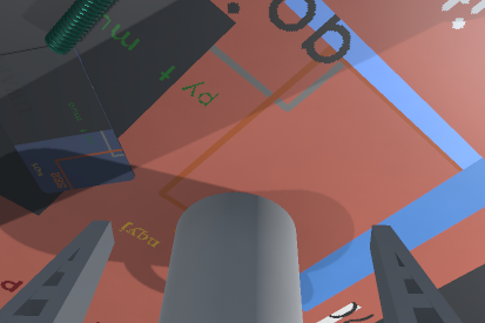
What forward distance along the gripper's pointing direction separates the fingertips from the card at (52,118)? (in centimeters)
12.2 cm
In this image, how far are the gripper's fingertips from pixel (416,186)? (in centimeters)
18.3 cm
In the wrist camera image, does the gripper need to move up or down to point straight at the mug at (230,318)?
down
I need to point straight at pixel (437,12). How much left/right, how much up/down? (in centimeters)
right by 7.8 cm and up by 2.0 cm
